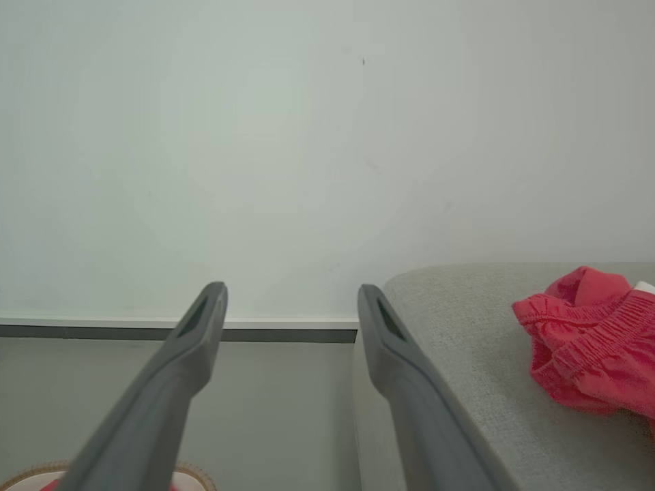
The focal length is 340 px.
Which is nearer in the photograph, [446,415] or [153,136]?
[446,415]

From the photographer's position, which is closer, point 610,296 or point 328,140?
point 610,296

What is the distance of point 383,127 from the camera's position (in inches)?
24.15

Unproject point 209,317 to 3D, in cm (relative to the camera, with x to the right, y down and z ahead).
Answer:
(-3.2, 2.0, 8.8)

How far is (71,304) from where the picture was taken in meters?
0.751

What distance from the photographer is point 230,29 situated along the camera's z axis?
54.3 cm

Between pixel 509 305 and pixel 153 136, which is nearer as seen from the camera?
pixel 509 305

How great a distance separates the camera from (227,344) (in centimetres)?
80.3

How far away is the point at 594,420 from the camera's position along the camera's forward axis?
23.5cm

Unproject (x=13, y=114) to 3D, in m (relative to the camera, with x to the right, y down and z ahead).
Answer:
(-0.588, -0.251, 0.573)

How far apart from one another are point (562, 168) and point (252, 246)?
0.613m

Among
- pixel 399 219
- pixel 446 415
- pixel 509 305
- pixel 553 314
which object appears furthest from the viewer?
pixel 399 219

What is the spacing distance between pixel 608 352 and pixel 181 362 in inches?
9.61

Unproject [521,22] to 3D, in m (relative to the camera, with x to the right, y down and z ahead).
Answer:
(0.300, -0.345, 0.553)

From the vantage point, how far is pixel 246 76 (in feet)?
1.874

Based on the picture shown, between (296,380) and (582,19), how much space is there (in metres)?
0.811

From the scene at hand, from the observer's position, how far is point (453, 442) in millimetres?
60

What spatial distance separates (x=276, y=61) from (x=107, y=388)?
0.738 metres

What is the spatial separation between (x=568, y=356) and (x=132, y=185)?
713mm

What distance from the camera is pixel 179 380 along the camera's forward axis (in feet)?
0.235

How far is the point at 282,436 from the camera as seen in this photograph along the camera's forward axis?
0.586 metres

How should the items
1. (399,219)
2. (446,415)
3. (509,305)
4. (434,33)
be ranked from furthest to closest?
(399,219), (434,33), (509,305), (446,415)

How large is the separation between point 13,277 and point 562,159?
1.205 metres
